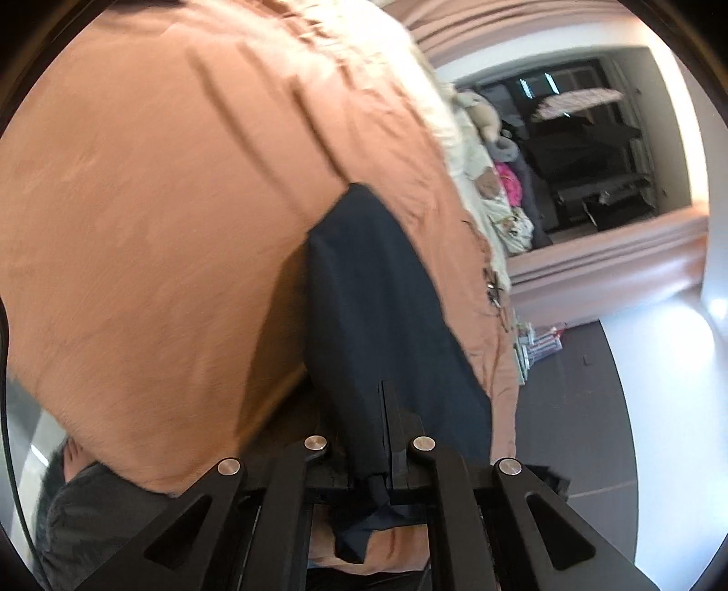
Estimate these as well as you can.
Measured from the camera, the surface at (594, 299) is 150 centimetres away.
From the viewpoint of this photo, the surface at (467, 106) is 118 centimetres away.
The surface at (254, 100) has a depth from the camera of 22 centimetres.
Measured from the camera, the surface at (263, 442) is 16 centimetres away.
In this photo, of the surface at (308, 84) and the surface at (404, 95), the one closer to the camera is the surface at (308, 84).
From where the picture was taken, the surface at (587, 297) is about 152 centimetres away.
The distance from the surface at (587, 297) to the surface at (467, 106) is 149 centimetres.
